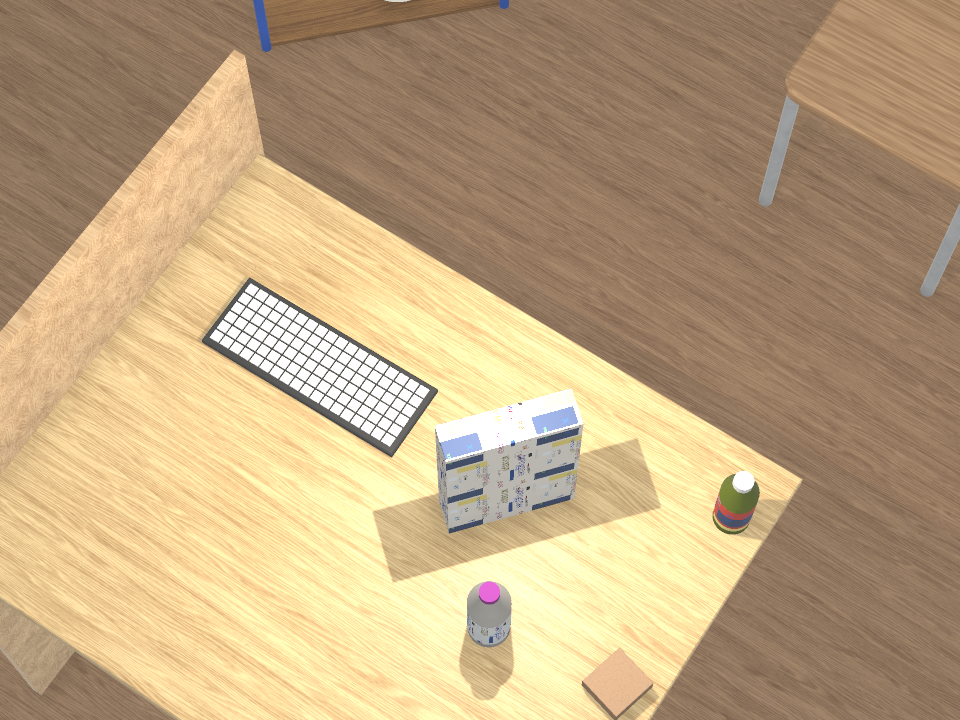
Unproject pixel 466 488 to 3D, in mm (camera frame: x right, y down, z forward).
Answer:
(-19, 184, 2931)

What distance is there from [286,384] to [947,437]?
4.947 ft

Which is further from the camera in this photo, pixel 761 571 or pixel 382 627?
pixel 761 571

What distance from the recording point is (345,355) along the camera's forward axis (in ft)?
10.472

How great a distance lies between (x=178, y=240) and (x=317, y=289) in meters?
0.234

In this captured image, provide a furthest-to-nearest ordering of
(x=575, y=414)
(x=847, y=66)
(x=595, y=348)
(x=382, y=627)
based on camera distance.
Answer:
(x=595, y=348) → (x=847, y=66) → (x=382, y=627) → (x=575, y=414)

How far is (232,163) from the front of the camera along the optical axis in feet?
10.750

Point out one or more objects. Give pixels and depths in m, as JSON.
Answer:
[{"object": "keyboard", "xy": [320, 367], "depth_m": 3.184}]

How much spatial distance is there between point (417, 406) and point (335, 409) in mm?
127

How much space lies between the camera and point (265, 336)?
3.205m

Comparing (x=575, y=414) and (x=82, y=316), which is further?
(x=82, y=316)

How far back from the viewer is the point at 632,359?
411.3 cm

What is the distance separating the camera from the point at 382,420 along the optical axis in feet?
10.331

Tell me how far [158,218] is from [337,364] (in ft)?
1.165

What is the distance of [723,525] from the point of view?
3070 millimetres

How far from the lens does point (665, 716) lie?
150.57 inches

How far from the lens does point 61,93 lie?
435.7 centimetres

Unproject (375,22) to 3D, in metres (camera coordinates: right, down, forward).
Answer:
(-0.226, -0.728, 4.413)
